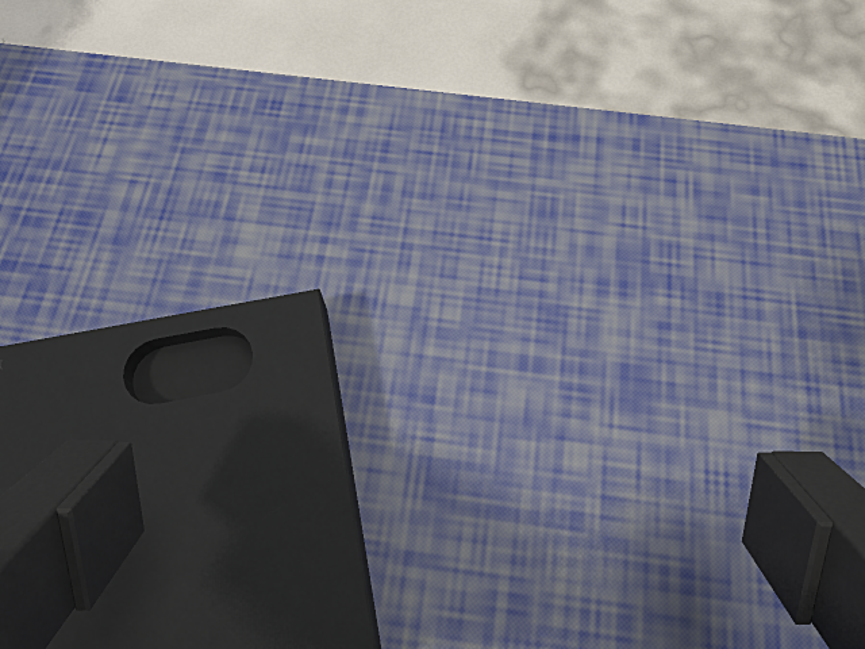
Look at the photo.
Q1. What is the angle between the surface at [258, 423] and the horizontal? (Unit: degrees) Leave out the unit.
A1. 0

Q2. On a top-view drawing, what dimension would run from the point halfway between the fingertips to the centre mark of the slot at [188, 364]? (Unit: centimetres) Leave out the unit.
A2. 7

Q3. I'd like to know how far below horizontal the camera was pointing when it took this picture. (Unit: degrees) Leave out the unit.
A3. 68

